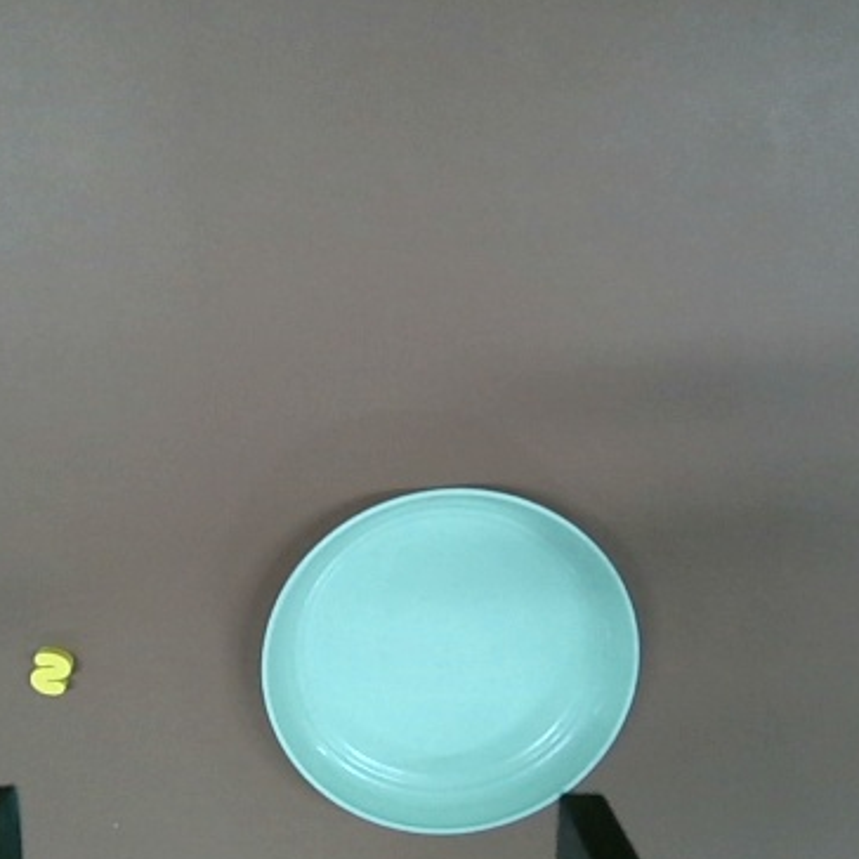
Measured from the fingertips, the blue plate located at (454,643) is 0.339 m away.
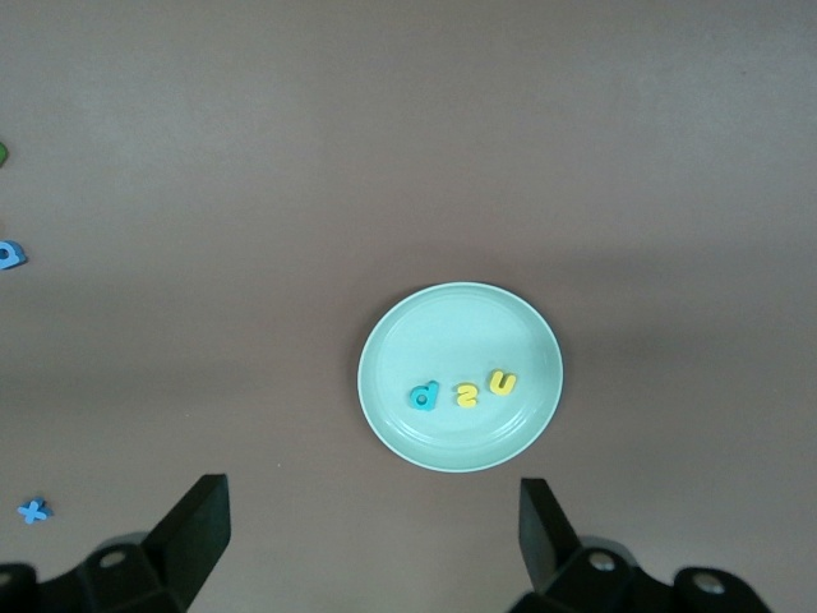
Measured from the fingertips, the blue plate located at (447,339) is 0.327 m away.
